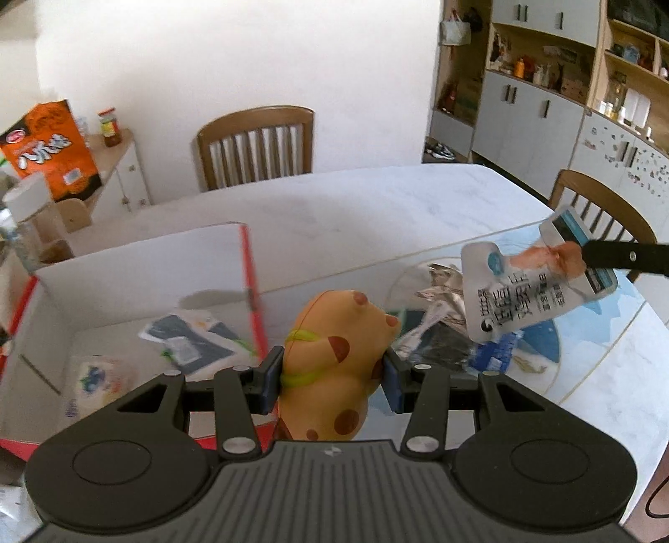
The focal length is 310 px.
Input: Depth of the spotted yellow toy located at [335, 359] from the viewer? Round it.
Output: about 5 inches
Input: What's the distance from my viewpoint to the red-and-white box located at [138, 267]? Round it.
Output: about 12 inches
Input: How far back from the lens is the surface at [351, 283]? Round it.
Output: about 16 inches
